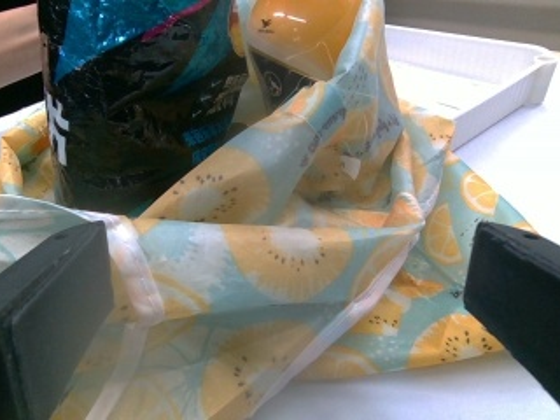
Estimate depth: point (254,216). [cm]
13.3 centimeters
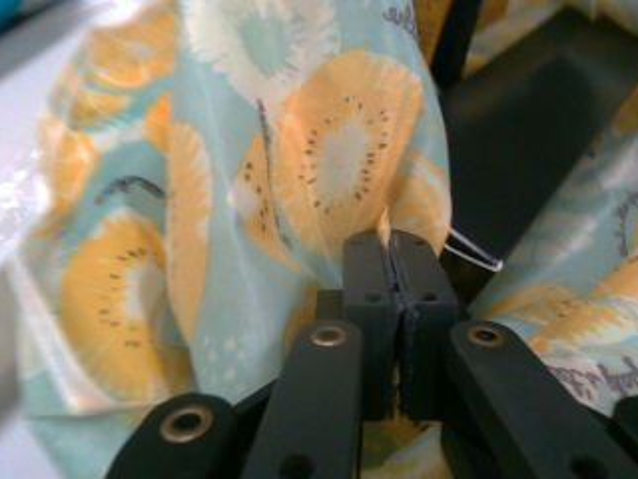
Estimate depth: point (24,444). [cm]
12.1 centimeters
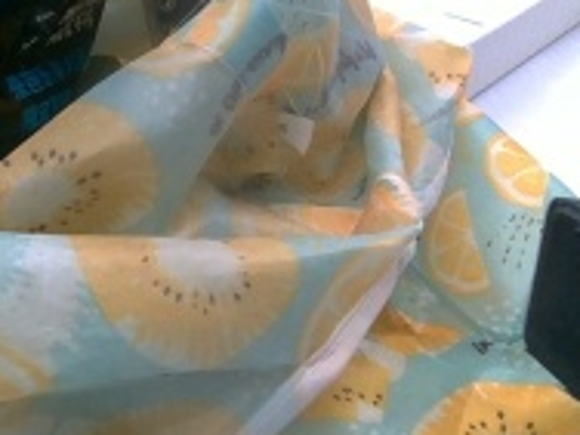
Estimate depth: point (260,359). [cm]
14.4 centimeters
